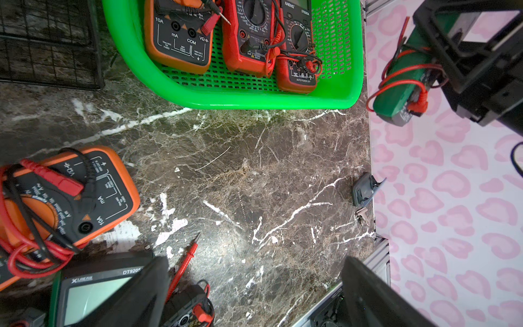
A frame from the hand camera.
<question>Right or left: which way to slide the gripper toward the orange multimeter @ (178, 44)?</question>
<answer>left</answer>
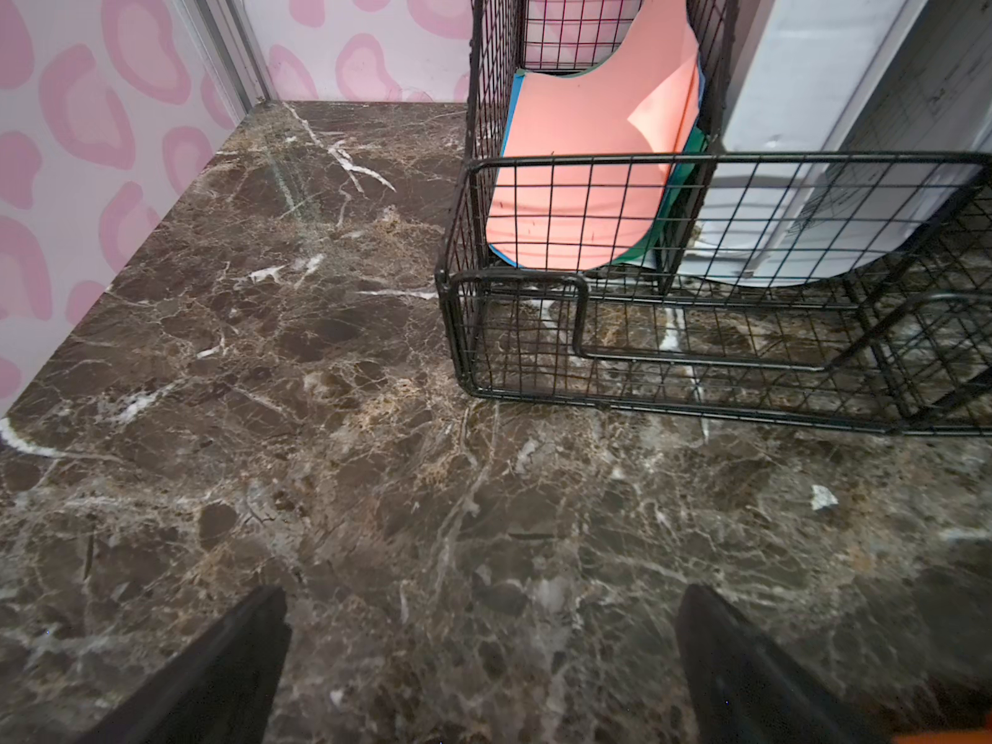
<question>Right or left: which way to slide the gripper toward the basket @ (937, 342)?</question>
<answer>right</answer>
